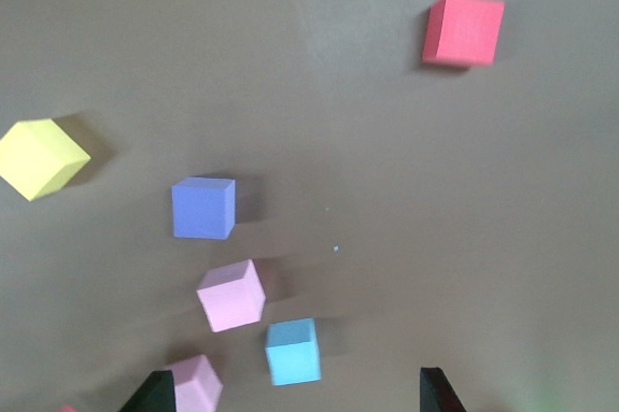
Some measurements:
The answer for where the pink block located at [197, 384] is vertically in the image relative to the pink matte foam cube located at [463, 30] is down.
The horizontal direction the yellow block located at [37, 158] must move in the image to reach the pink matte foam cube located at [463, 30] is right.
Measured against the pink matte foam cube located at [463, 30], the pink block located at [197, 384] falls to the left in the image.
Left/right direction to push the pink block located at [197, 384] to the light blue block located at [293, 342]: right.
